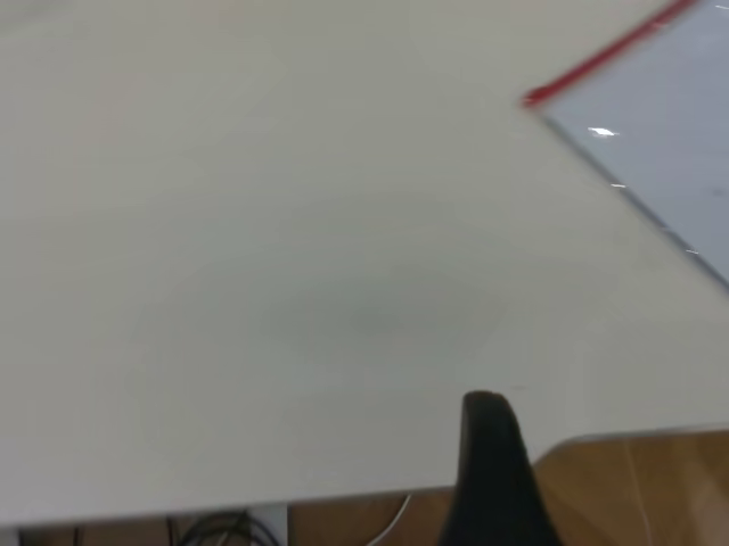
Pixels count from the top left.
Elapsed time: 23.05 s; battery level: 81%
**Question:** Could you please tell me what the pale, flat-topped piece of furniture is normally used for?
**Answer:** Working or placing things on

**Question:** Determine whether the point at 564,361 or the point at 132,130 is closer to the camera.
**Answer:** the point at 564,361

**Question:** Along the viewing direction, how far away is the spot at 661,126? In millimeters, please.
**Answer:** 559mm

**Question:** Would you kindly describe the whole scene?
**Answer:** The view looks down on a mostly empty, pale tabletop, with a shiny, translucent item with a red edge at the upper right. A dark, blurry finger-like part sticks up from the bottom edge. Below the table's edge there is a brown surface, along with some dark cables at the lower left.

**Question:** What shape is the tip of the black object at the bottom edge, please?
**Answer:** Rounded

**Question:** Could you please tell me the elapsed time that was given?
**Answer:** The elapsed time given is 23.05 s.

